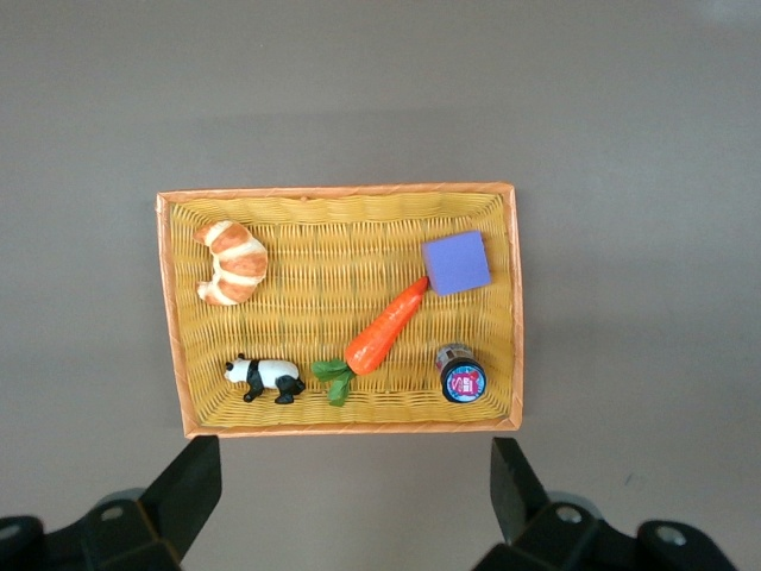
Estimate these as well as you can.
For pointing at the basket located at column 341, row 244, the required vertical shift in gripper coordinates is up.
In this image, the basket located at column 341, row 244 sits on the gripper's left.
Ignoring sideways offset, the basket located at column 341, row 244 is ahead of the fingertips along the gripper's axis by 41.4 centimetres.
